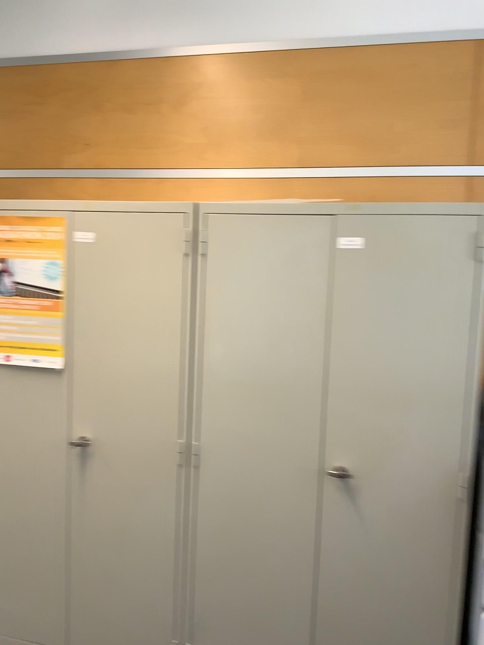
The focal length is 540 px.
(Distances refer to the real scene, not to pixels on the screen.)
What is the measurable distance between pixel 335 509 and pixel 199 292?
0.92 meters

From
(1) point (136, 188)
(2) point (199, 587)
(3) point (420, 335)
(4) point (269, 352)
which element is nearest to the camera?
(3) point (420, 335)

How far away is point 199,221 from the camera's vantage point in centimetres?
196

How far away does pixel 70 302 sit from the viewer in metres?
2.10

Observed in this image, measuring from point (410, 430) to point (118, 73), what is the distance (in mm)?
2045

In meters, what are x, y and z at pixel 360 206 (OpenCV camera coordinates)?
(0.41, -0.37, 1.85)

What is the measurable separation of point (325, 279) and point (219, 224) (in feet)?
1.42

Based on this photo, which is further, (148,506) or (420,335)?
(148,506)

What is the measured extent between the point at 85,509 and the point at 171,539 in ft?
1.23

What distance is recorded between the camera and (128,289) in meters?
2.04

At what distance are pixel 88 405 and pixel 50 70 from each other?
5.42 ft

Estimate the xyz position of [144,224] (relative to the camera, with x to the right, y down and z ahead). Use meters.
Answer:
(-0.36, -0.34, 2.01)

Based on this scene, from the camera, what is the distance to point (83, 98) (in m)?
2.57

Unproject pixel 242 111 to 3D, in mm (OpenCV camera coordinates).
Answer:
(4, -920, 2410)

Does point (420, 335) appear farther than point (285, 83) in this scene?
No

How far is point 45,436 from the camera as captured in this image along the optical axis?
7.10ft

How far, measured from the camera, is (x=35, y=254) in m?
2.11

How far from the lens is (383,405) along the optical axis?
186 cm

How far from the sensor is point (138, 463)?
2.08m

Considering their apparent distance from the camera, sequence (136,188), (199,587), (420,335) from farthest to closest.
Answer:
(136,188) > (199,587) > (420,335)

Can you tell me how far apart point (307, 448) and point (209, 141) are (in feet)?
4.70

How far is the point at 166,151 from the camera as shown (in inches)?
98.5

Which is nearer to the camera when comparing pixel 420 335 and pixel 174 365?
pixel 420 335
